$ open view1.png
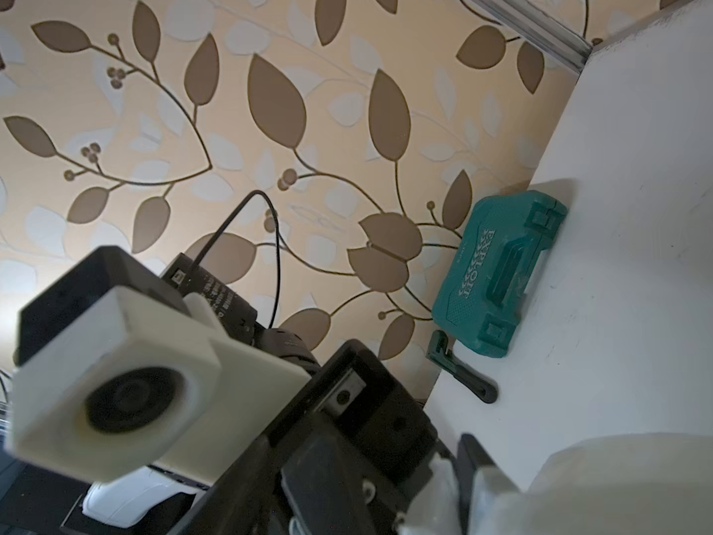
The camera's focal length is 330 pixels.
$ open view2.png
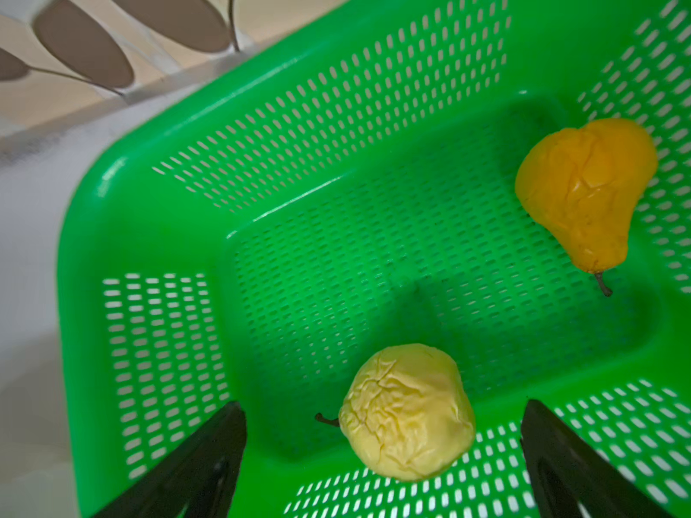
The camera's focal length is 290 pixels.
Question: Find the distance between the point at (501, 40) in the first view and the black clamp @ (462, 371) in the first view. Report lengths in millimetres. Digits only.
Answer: 578

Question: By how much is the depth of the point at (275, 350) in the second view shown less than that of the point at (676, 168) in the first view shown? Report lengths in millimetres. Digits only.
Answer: 107

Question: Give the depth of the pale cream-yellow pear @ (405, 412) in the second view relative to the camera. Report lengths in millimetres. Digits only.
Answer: 150

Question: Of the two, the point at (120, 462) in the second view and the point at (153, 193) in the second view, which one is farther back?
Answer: point at (153, 193) in the second view

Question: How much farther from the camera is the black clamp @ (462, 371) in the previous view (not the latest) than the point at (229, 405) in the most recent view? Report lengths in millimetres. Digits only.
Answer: 459

